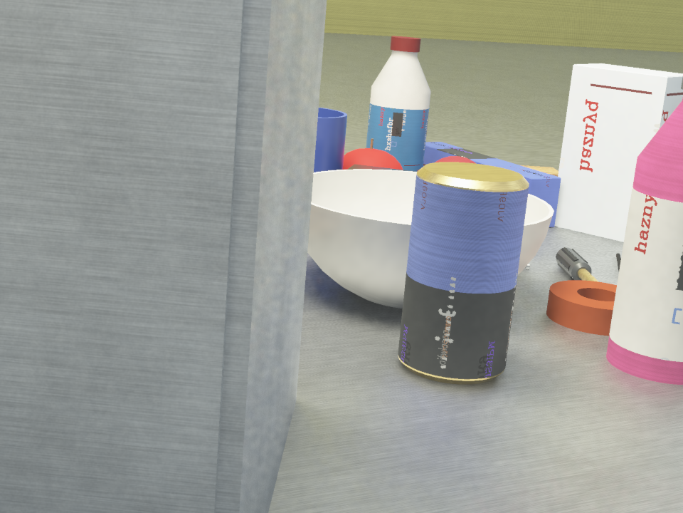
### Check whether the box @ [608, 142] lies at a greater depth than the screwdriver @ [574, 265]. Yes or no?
yes

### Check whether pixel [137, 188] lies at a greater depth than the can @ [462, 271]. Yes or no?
no

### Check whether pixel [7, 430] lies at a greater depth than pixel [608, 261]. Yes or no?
no

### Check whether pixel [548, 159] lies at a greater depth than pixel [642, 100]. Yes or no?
yes

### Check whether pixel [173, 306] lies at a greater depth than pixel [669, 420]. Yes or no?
no

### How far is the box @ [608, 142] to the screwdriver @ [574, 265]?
about 20.1 centimeters

